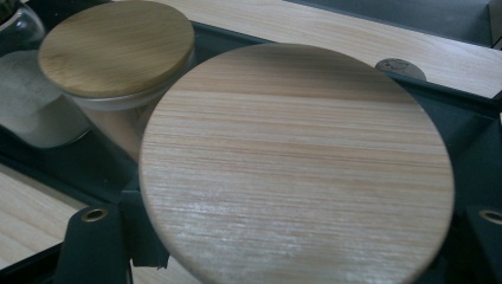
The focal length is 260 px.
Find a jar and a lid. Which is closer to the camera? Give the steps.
Jar: pixel (40, 116), depth ≈ 16.2 cm
Lid: pixel (117, 49), depth ≈ 11.4 cm
Depths: 11.4 < 16.2
Closer to the camera: lid
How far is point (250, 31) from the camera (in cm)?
29.1
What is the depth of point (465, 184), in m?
0.18
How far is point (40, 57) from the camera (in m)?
0.11
